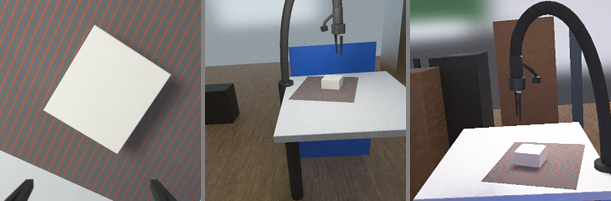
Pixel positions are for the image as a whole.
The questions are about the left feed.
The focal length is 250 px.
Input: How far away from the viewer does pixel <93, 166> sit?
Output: around 312 mm
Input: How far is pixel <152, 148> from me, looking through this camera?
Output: around 309 mm
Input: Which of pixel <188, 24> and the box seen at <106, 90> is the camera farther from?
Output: pixel <188, 24>
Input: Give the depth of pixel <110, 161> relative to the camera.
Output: around 311 mm
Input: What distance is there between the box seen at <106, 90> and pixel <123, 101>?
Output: around 21 mm
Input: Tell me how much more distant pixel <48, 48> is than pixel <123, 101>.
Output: around 39 mm
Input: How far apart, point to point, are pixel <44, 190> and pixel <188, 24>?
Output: around 268 mm
